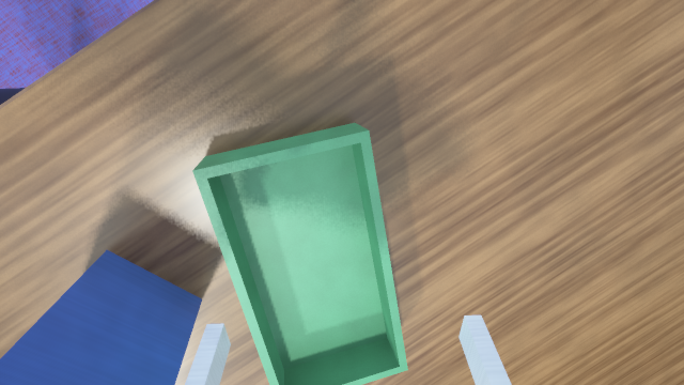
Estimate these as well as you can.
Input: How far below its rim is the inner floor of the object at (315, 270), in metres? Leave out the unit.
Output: 0.026
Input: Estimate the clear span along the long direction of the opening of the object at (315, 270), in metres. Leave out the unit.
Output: 0.149
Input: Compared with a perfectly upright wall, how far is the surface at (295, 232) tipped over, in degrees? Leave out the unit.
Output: 90
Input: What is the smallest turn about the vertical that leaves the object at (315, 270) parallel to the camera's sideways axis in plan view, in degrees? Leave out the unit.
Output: 79
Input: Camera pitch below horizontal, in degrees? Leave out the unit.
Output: 69
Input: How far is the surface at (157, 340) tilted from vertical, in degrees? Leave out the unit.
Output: 0
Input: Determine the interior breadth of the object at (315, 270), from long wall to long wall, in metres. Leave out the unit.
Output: 0.075
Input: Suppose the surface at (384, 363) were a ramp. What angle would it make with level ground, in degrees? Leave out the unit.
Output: 90
